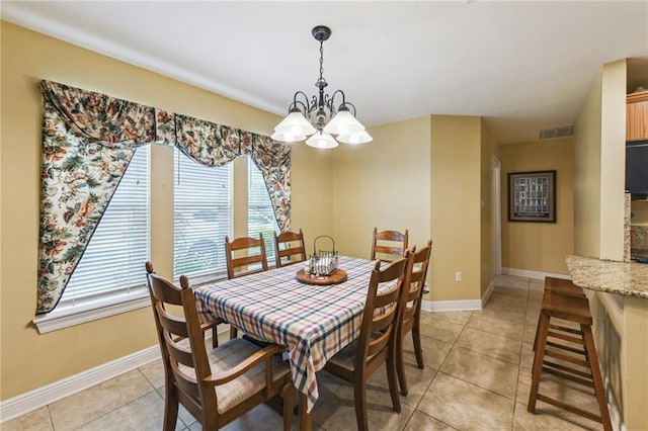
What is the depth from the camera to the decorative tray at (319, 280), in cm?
197.8
